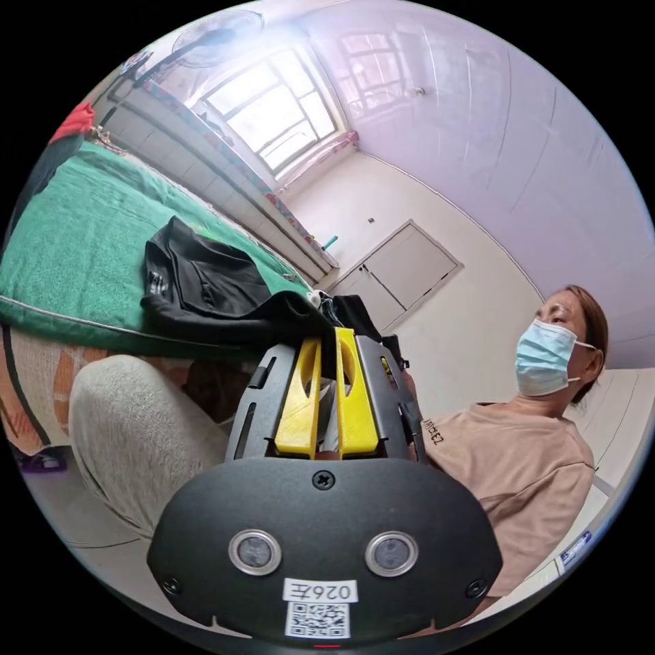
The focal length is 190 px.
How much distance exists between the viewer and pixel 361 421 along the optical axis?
0.229ft

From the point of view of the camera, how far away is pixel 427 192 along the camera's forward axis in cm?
262.2

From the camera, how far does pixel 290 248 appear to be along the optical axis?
2.219m

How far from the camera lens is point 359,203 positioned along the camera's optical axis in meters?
2.993

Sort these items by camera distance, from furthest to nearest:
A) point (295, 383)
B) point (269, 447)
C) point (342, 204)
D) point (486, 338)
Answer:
point (342, 204), point (486, 338), point (295, 383), point (269, 447)

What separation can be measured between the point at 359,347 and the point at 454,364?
9.382ft

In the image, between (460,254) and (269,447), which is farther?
(460,254)

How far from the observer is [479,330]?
2.281 m

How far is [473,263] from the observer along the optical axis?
7.777 feet

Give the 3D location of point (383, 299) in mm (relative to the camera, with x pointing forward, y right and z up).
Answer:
(2839, 809, 534)

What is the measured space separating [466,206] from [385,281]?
198.7 centimetres

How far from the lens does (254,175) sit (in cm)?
122.3

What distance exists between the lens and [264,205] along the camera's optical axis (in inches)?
60.69

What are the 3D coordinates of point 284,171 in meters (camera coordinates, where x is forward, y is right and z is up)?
(2.808, -0.880, 3.075)

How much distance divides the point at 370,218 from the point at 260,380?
3.562m

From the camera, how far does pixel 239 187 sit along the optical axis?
124.5 centimetres

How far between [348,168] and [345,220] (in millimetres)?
1367

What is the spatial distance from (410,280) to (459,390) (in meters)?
1.763

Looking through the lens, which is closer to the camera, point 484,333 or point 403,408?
point 403,408

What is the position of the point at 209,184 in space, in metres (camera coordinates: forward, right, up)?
(1.066, -0.970, 1.193)

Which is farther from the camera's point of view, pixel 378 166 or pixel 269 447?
pixel 378 166

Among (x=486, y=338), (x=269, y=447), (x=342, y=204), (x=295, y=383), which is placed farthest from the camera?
(x=342, y=204)

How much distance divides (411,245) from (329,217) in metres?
1.533
